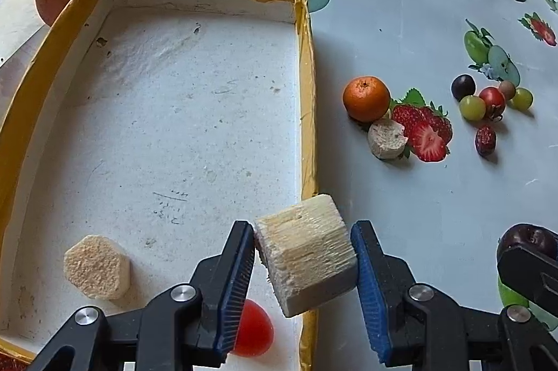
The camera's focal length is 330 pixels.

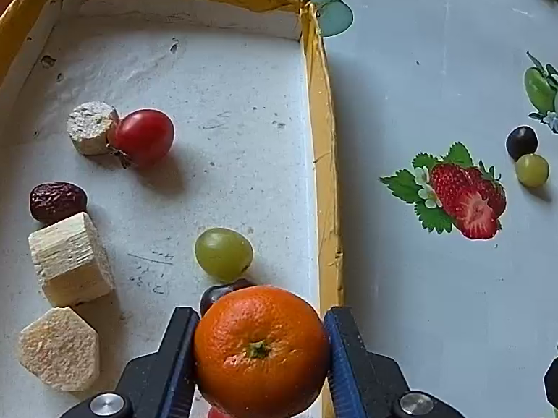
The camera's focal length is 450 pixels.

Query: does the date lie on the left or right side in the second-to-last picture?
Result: right
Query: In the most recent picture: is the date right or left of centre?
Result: left
